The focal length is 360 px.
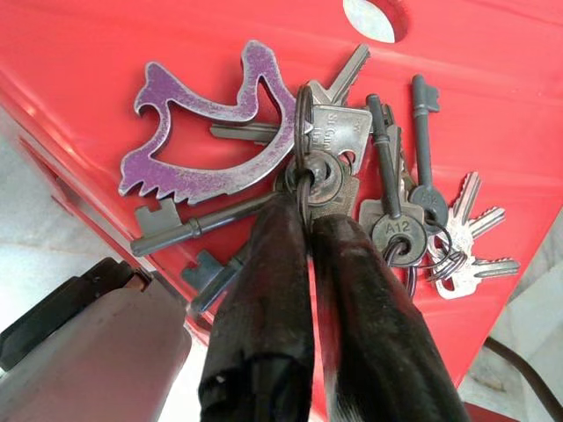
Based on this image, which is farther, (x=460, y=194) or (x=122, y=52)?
(x=460, y=194)

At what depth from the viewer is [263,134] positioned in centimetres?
11.0

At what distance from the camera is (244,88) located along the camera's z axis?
0.353ft

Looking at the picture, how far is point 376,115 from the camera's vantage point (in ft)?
0.397

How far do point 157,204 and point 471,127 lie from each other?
12.6 cm

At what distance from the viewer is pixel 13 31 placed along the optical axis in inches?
3.80

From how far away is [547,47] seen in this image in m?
0.167

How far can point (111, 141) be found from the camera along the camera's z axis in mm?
102

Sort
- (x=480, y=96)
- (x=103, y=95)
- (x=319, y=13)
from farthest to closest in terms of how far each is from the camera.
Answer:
(x=480, y=96) > (x=319, y=13) > (x=103, y=95)

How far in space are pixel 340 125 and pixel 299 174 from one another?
2.1cm

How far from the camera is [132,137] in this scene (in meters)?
0.104

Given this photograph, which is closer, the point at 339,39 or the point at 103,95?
the point at 103,95

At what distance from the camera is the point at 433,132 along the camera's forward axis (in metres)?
0.139

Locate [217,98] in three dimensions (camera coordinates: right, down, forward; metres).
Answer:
(-0.021, -0.035, 0.113)

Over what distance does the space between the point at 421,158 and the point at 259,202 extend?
0.067 m

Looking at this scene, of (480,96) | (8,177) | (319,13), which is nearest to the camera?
(319,13)

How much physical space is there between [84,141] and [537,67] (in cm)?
19.1

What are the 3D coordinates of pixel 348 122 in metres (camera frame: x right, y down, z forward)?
(0.021, -0.027, 0.113)

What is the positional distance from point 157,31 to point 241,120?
0.038m

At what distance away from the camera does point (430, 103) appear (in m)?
0.137

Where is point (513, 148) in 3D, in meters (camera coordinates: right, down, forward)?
(0.100, -0.026, 0.153)

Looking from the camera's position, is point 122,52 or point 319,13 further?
point 319,13
